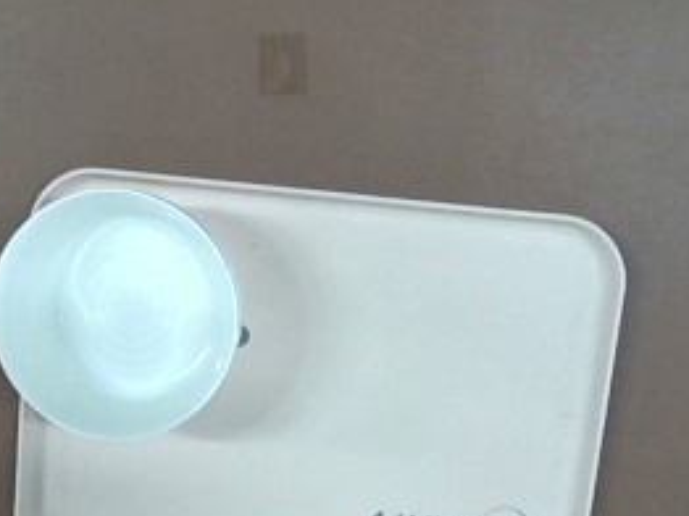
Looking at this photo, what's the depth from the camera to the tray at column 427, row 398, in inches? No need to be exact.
21 inches.
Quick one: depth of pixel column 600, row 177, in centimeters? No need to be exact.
53 centimeters.
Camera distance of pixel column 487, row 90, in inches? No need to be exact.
21 inches.
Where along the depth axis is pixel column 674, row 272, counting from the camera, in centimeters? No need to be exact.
53 centimeters.
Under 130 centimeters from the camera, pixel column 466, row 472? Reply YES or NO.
YES.
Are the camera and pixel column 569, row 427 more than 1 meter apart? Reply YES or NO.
NO.
